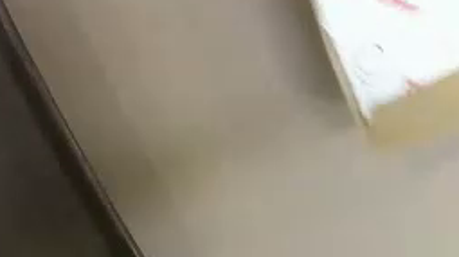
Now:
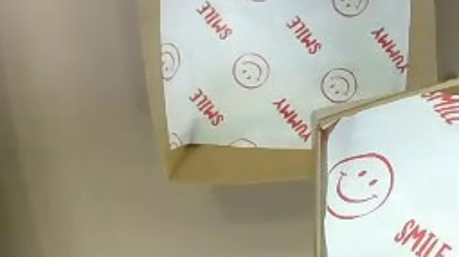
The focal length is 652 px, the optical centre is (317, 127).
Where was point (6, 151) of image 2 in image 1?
out of view
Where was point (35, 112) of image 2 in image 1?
out of view
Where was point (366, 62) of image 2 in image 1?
out of view
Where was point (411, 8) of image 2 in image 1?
out of view
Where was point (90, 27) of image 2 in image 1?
out of view
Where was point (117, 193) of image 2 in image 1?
out of view
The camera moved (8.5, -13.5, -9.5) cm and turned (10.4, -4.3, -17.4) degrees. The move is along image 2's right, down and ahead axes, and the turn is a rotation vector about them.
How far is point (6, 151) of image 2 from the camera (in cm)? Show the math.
Match in image 1: out of view, so can't triangulate
Depth by eye: about 32.2 cm
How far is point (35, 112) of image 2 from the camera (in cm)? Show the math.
Match in image 1: out of view, so can't triangulate
Depth by eye: about 31.7 cm
